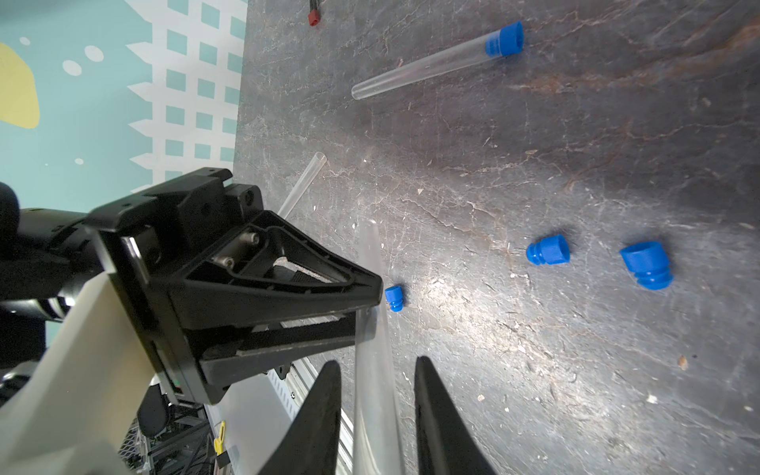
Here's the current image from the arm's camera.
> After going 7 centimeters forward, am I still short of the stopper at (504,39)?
yes
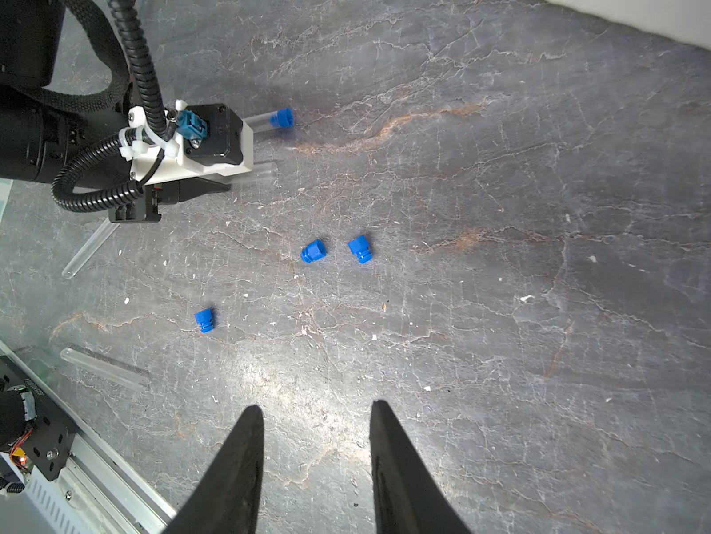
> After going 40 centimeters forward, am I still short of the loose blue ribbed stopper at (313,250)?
no
